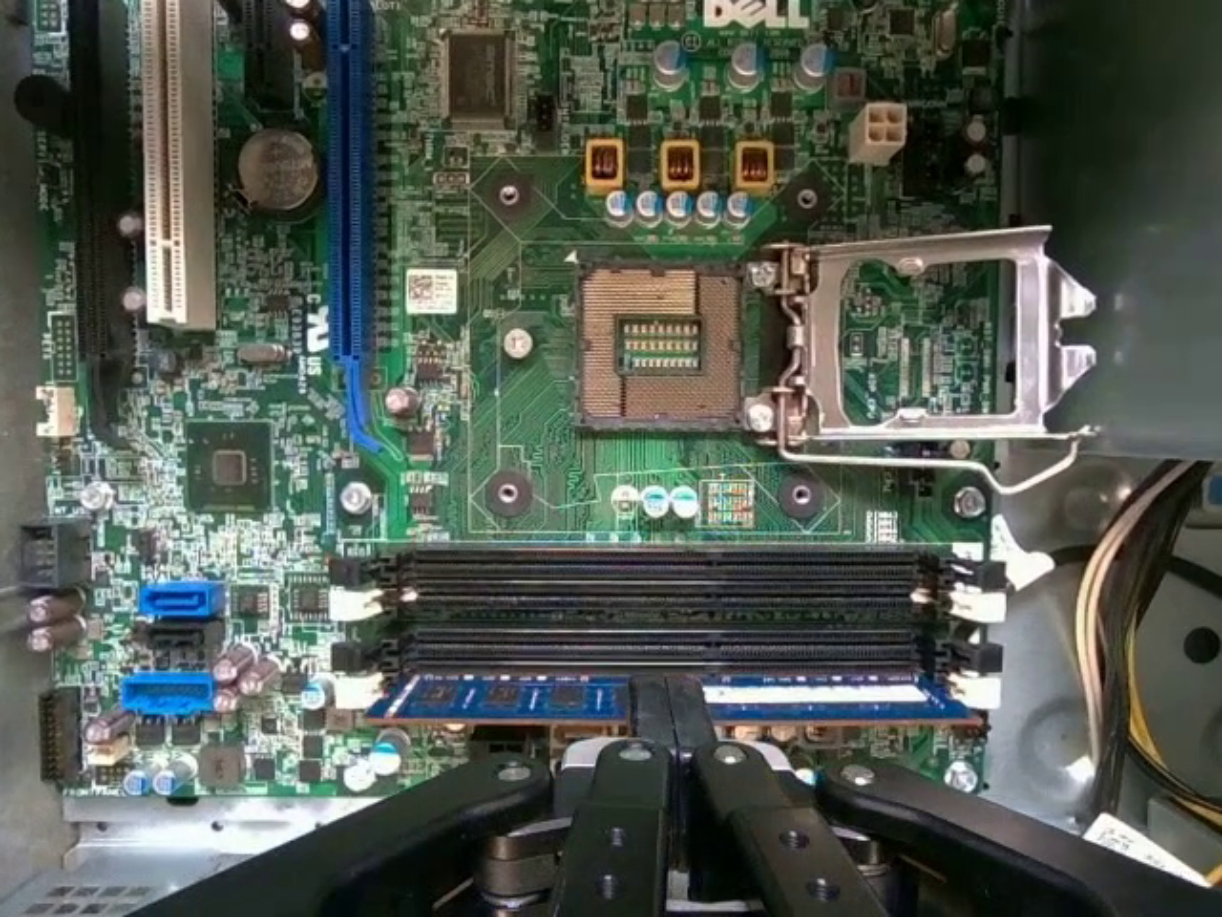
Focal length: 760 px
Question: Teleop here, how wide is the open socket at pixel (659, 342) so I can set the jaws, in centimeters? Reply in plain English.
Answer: A grasp on the open socket at pixel (659, 342) requires a jaw opening of about 4.0 cm.

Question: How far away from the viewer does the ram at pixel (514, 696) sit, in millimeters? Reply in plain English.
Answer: From the viewpoint of this photo, the ram at pixel (514, 696) is 176 mm away.

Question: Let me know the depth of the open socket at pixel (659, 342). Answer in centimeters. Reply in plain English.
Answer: The open socket at pixel (659, 342) sits 19.1 cm from the camera.

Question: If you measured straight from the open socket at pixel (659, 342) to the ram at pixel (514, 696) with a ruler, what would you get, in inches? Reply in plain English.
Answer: The direct distance between the open socket at pixel (659, 342) and the ram at pixel (514, 696) works out to 3.7 in.

